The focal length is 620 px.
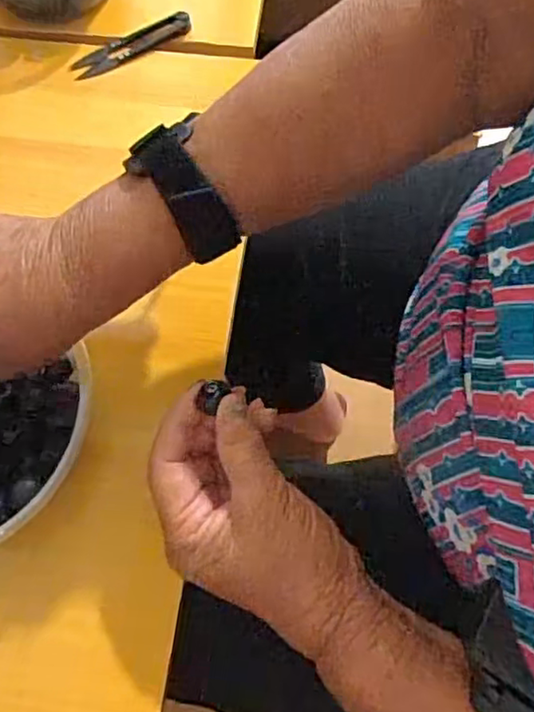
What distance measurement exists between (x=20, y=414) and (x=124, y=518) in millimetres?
83

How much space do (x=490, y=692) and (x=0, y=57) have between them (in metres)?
0.519

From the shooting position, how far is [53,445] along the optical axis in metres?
0.324

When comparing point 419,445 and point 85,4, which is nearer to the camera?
point 419,445

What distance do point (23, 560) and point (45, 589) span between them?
1.9 centimetres

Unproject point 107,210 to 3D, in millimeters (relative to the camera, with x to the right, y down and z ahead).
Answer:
(-74, -69, 279)

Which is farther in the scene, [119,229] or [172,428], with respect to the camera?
[172,428]

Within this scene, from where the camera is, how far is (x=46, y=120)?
0.442 metres

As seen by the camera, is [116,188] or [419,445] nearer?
[116,188]

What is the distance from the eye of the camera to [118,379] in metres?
0.380

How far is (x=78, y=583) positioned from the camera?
1.139 feet

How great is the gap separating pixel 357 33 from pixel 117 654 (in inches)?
12.55

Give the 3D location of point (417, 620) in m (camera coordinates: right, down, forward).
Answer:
(0.071, 0.123, 0.315)

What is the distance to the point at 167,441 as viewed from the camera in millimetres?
316

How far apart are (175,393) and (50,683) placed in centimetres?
15.8

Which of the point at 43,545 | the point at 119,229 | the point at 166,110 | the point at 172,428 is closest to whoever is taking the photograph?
the point at 119,229

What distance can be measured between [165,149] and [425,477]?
211mm

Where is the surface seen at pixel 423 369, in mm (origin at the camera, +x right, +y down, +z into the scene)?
(84, 5, 339)

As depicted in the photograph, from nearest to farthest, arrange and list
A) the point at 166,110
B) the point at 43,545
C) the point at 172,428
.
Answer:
the point at 172,428, the point at 43,545, the point at 166,110

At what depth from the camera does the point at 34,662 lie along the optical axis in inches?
13.11

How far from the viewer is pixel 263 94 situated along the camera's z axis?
258 millimetres

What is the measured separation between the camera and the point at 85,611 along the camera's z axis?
34.1 centimetres

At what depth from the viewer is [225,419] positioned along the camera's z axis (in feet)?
1.022
